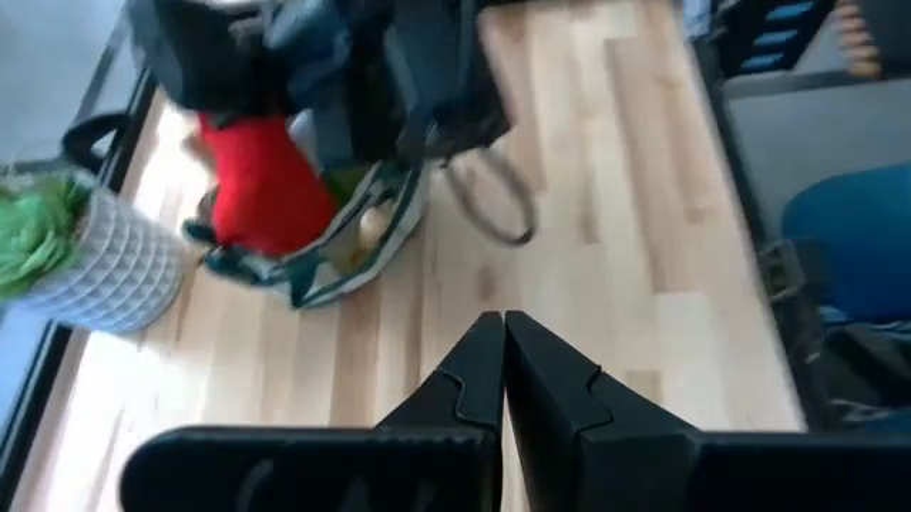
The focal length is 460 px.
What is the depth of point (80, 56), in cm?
218.8
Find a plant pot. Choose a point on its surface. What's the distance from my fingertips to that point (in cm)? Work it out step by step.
Where the fingertips would meet: at (501, 341), depth ≈ 11.0 cm
Plant pot: at (108, 293), depth ≈ 44.2 cm
Ahead = object depth - fingertip depth = 44.2 - 11.0 = 33.2 cm
Right of the fingertips ≈ -34.9 cm
Down from the fingertips ≈ 1.3 cm
Total distance = sqrt(ahead^2 + right^2 + down^2) = sqrt(33.2^2 + (-34.9)^2 + 1.3^2) = 48.2 cm
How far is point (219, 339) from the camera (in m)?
0.49
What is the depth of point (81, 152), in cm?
60.6
